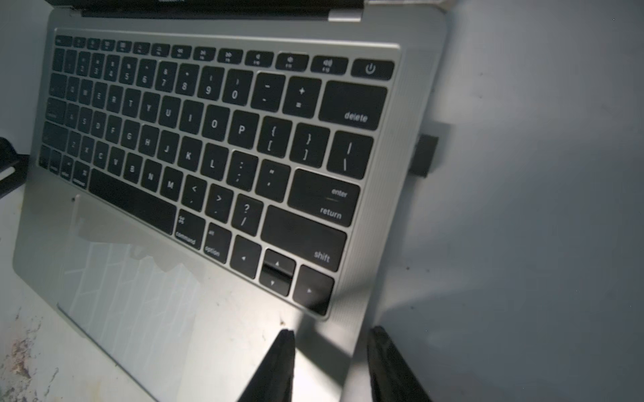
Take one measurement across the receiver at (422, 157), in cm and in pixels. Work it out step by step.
Actual size ≈ 1.5 cm
Endpoints: (417, 175), (429, 135)
Size in the image = √((429 − 417)² + (175 − 135)²) = 42 px
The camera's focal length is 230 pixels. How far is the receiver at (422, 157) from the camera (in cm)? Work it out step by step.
Depth = focal length × actual size / size in the image = 230 × 1.5 / 42 = 8.2 cm
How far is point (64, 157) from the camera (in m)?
0.178
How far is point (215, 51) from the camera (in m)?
0.121
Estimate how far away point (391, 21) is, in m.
0.090
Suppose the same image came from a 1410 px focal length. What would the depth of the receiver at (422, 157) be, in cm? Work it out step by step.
Depth = focal length × actual size / size in the image = 1410 × 1.5 / 42 = 50.4 cm
